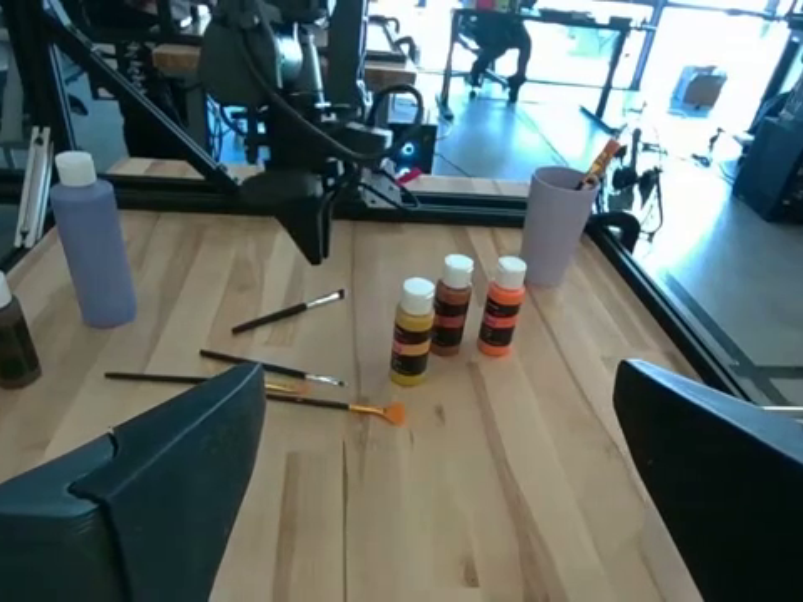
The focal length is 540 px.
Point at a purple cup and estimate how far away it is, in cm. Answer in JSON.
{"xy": [559, 203], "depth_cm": 60.6}
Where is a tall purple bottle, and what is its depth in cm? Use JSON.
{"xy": [82, 194], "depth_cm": 45.5}
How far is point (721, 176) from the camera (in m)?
3.68
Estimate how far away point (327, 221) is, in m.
0.52
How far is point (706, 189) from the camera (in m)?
3.48
